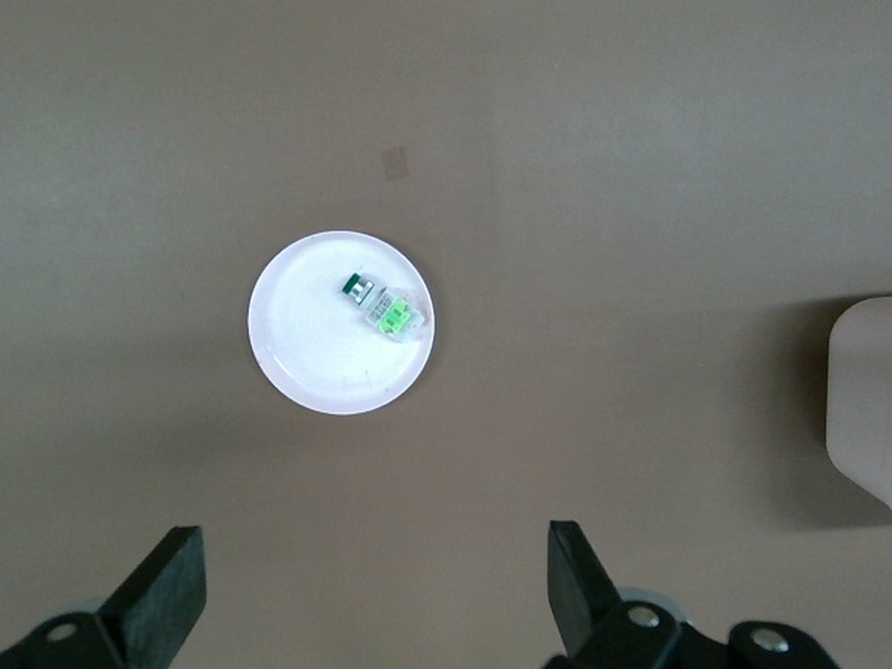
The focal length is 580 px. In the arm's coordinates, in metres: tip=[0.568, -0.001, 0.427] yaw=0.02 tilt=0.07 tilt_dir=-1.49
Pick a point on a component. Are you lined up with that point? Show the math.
Component: at (383, 308)
Spot straight below the gripper: (404, 315)
Gap right in the image ≈ -0.021 m
Gap up in the image ≈ 0.007 m
Image right, in the arm's axes = (cos(yaw), sin(yaw)) = (cos(0.02), sin(0.02)) = (1.000, 0.020)
Image up, in the arm's axes = (-sin(yaw), cos(yaw)) = (-0.020, 1.000)
Move = gap right × image right + gap up × image up = -0.021 × (1.000, 0.020) + 0.007 × (-0.020, 1.000) = (-0.021, 0.007) m
Target = tip + move = (0.568, -0.001) + (-0.021, 0.007) = (0.547, 0.006) m
Distance to move = √((-0.021)² + 0.007²) = 0.022 m
Lined up (within 0.02 m)? 0.022 ≥ 0.02, so no
